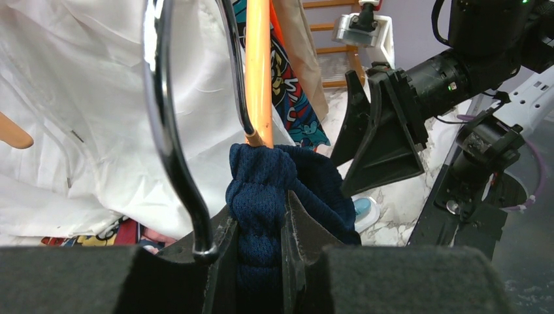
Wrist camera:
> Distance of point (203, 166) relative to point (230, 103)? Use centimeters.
11.5 centimeters
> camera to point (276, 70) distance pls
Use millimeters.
423 millimeters
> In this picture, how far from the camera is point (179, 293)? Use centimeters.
4.4 centimeters
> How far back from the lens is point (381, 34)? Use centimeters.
26.5 centimeters
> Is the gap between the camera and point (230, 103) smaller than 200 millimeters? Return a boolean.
false
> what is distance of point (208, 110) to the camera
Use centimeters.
36.3 centimeters
